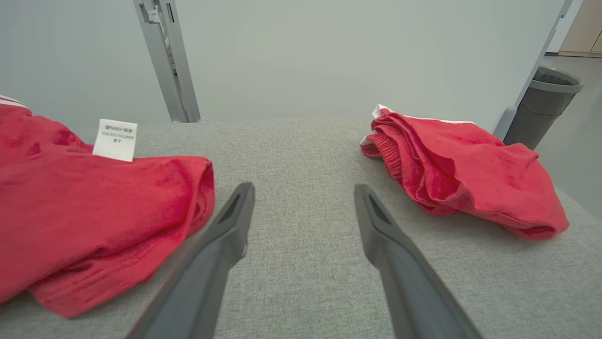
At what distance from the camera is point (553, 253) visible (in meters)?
0.195

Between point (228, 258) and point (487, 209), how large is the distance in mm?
185

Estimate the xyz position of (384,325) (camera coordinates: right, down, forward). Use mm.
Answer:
(50, 94, 150)

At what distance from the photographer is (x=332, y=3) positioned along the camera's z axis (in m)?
0.550

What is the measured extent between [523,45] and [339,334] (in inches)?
35.41

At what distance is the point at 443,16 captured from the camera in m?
0.601

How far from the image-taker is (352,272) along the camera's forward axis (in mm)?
175

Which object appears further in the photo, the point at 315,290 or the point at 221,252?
the point at 315,290

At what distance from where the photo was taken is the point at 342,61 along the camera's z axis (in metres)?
0.629

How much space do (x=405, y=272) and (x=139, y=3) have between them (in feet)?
2.194

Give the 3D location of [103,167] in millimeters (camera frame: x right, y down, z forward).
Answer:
(-137, -1, 169)

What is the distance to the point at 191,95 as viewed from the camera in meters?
0.622

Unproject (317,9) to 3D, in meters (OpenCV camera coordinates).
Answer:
(0.036, -0.353, 0.553)

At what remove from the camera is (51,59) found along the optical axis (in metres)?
0.522

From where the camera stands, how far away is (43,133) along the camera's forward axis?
0.582 ft

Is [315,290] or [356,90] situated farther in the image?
[356,90]

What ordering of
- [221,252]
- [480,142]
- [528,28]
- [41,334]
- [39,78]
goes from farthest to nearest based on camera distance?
[528,28], [39,78], [480,142], [41,334], [221,252]

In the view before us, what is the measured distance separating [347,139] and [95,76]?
0.612 metres

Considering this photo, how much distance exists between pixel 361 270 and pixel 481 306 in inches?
3.07

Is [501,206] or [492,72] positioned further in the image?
[492,72]

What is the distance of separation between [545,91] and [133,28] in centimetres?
113.8

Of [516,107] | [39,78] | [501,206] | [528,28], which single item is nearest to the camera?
[501,206]

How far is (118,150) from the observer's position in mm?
183
